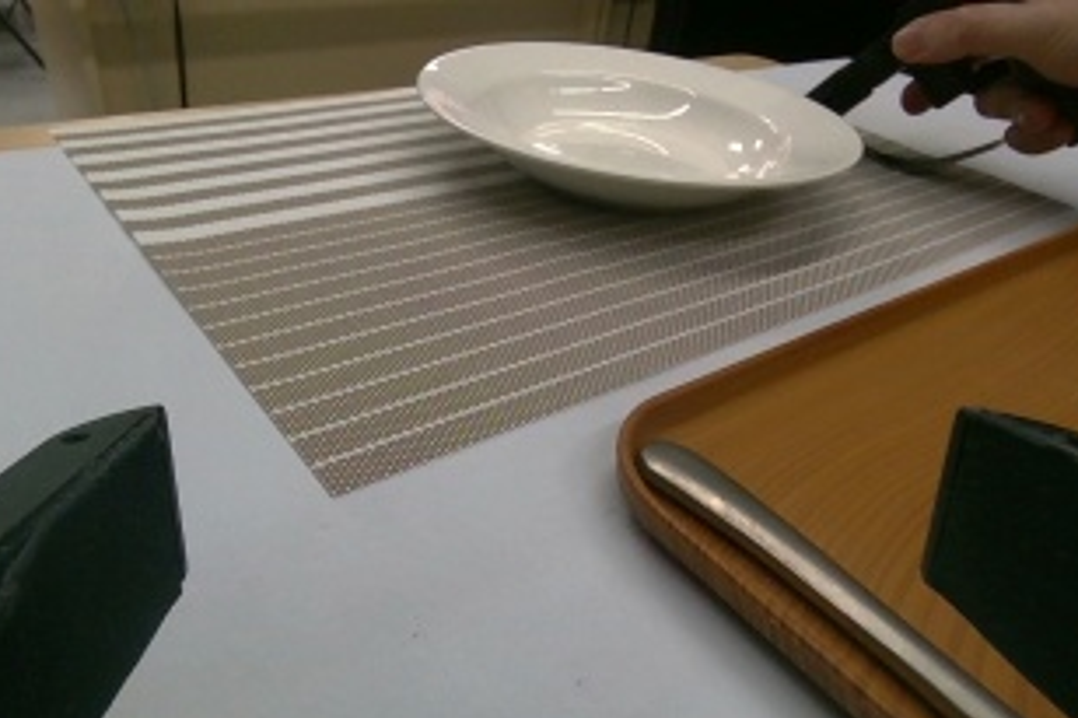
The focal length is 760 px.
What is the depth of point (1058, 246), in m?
0.341
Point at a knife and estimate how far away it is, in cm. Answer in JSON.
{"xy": [873, 621], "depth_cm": 16.4}
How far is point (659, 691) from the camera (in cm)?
15.8
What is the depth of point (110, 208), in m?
0.308
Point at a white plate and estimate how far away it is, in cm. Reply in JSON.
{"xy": [642, 120], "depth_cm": 43.0}
